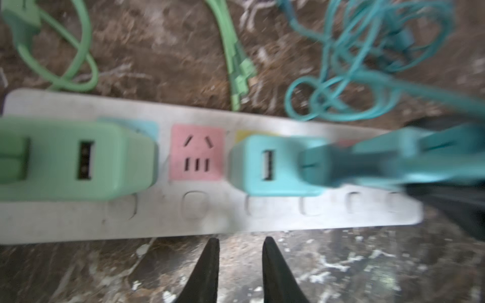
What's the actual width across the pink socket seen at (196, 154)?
0.034 m
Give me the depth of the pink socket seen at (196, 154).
0.111 m
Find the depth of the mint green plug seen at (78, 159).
0.057 m
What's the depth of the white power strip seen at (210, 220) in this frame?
0.109 m
